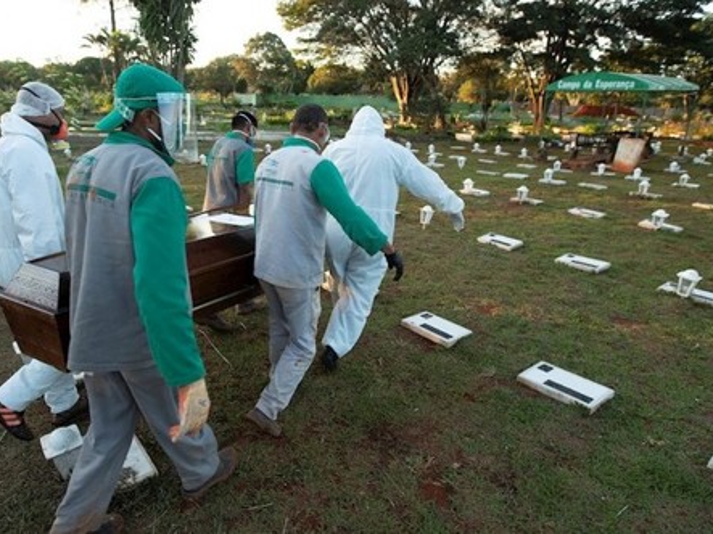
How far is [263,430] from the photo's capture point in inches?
113

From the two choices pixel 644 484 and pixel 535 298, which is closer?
pixel 644 484

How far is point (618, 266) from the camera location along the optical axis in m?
6.00

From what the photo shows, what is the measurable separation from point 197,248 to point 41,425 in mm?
1439

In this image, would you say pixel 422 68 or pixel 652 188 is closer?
pixel 652 188

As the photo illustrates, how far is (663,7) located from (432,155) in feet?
53.9

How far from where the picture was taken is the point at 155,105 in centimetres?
176

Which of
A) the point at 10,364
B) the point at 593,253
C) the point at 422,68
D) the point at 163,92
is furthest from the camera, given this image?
the point at 422,68

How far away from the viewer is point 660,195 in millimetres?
10552

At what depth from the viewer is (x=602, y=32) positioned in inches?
887

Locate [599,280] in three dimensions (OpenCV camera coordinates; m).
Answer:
(2.78, 0.16, 5.51)

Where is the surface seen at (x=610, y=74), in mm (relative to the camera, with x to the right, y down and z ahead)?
(7964, -6033, 15071)

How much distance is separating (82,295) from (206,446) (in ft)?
3.15

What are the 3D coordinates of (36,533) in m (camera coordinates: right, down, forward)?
(-1.47, 1.22, 2.15)

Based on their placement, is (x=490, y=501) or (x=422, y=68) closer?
(x=490, y=501)

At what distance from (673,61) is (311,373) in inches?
1143

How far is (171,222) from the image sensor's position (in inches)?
63.5

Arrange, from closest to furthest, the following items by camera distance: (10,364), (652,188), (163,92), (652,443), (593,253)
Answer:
(163,92) < (652,443) < (10,364) < (593,253) < (652,188)

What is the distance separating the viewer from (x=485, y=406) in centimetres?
320

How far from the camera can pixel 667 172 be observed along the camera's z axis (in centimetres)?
1398

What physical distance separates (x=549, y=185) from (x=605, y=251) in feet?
17.5

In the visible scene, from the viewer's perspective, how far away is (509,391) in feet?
11.0

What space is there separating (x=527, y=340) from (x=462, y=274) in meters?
1.60
